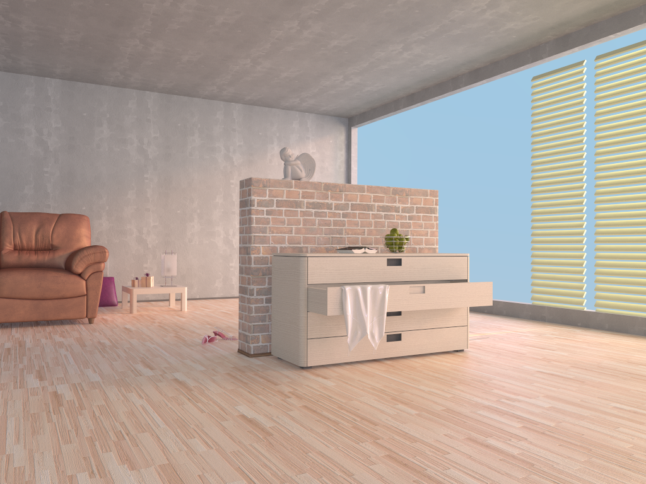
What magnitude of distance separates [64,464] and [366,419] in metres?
1.03

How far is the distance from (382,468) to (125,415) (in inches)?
41.5

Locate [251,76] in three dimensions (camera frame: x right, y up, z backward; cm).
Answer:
(-76, 177, -597)

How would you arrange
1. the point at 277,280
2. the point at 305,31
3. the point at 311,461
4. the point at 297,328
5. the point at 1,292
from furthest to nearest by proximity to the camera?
the point at 305,31, the point at 1,292, the point at 277,280, the point at 297,328, the point at 311,461

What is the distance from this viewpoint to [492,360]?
10.5 ft

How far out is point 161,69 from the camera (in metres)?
5.76

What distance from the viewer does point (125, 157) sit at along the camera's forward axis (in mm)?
6436

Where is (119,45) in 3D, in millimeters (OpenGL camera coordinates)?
(-1846, 1783, -5076)

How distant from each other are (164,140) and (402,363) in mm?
4631

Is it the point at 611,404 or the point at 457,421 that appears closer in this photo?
the point at 457,421

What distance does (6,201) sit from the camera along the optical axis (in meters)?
5.86

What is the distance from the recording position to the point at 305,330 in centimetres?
294

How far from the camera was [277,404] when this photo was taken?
2298mm

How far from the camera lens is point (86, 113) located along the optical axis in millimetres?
6241

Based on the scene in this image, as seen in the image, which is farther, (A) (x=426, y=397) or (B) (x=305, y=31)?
(B) (x=305, y=31)

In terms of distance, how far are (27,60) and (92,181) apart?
1.38m

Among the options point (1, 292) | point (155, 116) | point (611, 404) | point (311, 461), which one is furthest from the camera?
point (155, 116)

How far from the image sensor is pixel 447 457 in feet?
5.66

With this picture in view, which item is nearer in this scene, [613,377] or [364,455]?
[364,455]

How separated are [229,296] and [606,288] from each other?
14.1 feet

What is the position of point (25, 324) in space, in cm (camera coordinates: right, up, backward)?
(-245, -68, -462)

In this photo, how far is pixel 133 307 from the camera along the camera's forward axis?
17.7ft

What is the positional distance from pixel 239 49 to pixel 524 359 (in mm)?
3668
